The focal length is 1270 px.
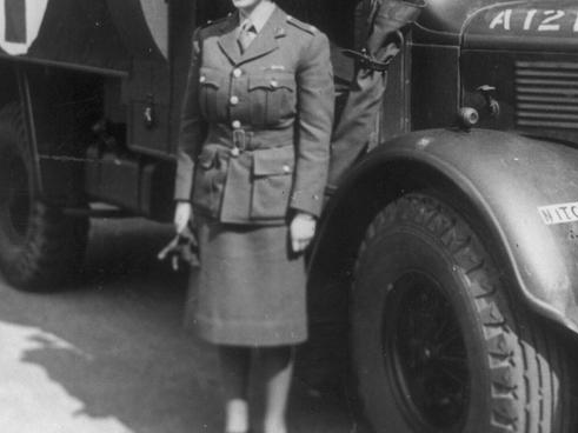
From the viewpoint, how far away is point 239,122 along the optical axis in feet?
11.8

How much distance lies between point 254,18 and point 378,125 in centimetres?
51

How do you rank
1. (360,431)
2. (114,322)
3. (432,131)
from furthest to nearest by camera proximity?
(114,322)
(360,431)
(432,131)

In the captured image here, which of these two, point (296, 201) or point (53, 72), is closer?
point (296, 201)

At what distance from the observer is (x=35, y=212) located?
19.0ft

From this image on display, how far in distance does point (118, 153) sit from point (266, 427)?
1888 millimetres

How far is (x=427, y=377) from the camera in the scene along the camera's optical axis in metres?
3.42

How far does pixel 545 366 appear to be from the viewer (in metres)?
3.04

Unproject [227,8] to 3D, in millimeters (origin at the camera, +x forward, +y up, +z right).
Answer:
(4381, 721, -213)

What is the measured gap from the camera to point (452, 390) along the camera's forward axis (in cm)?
337

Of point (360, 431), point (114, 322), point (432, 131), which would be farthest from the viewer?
point (114, 322)

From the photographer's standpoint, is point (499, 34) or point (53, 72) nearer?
point (499, 34)

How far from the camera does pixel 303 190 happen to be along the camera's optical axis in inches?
139

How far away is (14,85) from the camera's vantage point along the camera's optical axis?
6207 millimetres

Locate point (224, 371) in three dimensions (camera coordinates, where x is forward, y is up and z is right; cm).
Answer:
(379, -46, -19)

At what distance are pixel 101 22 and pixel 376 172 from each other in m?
1.88

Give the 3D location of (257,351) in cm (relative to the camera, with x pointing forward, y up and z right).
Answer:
(391, -42, -10)

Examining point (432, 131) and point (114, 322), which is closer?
point (432, 131)

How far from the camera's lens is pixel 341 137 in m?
3.64

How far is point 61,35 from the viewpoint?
528cm

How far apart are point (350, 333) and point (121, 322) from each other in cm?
194

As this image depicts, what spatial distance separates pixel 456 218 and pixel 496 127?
48 cm

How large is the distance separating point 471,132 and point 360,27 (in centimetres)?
59
